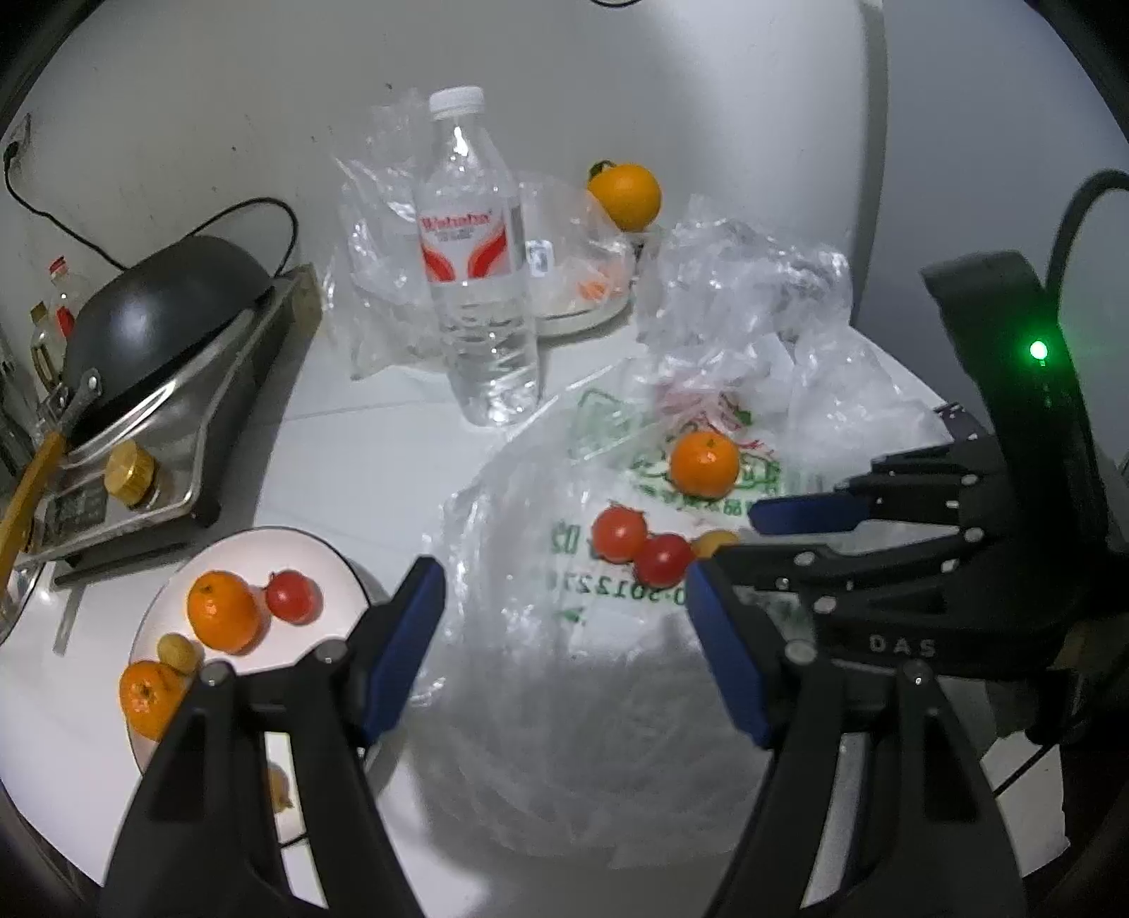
Which half, top or bottom, does the white plate at pixel (256, 553) occupy after the frame is given a three-quarter turn clockwise?
1: bottom 2: top
1
If a curtain were drawn across the photo starting from the left edge, would the white plate at pixel (256, 553) be hidden before the centre is?
1: no 2: yes
2
